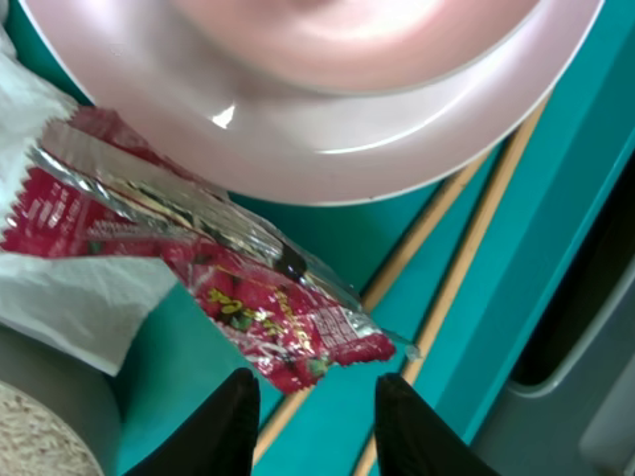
According to the wrist camera, the teal serving tray at (560,198) sits relative to the claw's center line at 9 millimetres up.
The distance from the fingertips to the small red printed snack wrapper at (199,271) is 68 millimetres.
The teal serving tray at (560,198) sits 178 millimetres from the camera.
To line up with the teal serving tray at (560,198), the gripper must shift right.
